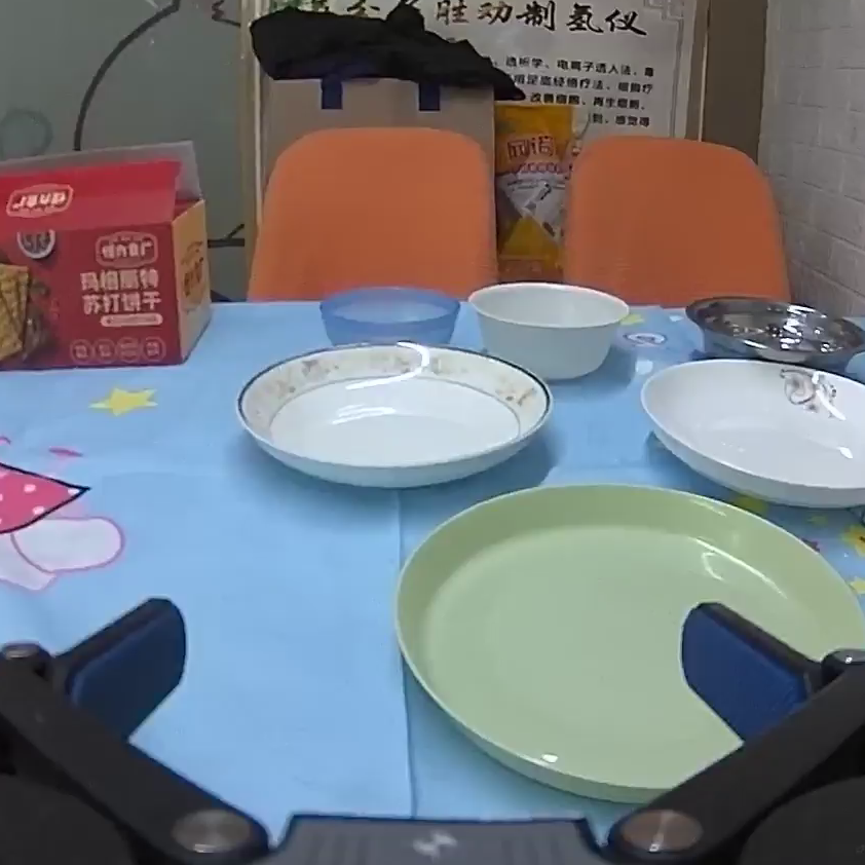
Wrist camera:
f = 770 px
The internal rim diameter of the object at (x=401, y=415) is 0.162 m.
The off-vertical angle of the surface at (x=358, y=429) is 86 deg.
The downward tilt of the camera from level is 25 deg.
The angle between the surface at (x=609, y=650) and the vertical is 90 deg.
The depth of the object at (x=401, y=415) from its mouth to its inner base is 0.024 m.
